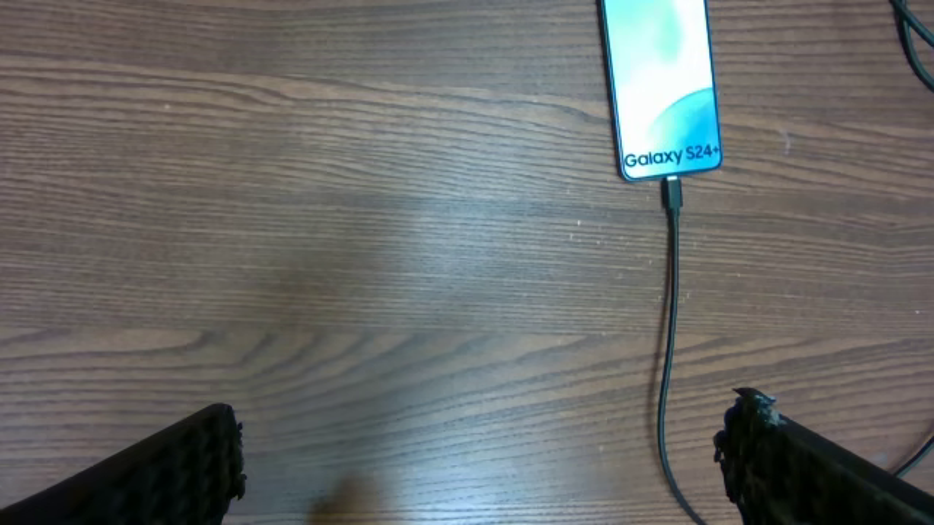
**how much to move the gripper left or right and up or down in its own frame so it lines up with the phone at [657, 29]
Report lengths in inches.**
Move the gripper 5.1 in to the right and 2.9 in up.

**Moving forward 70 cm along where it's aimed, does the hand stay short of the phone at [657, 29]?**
no

